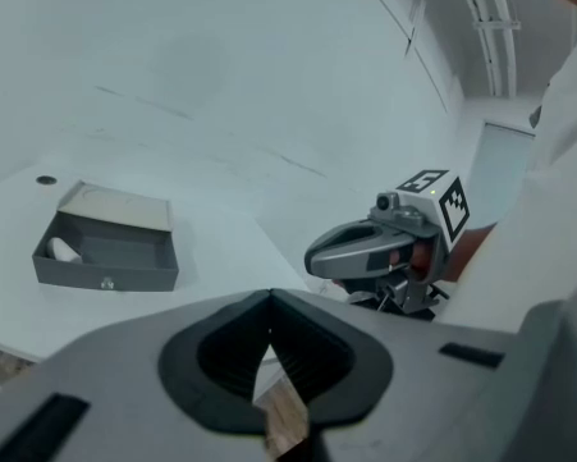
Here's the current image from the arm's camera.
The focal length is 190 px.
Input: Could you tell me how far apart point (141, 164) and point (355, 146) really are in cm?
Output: 94.1 centimetres.
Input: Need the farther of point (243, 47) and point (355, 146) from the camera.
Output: Point (355, 146).
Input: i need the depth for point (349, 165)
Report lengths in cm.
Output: 93.9 centimetres.
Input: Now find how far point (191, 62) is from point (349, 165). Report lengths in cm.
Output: 83.5 centimetres.
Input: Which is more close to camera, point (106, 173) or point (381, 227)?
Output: Point (381, 227).
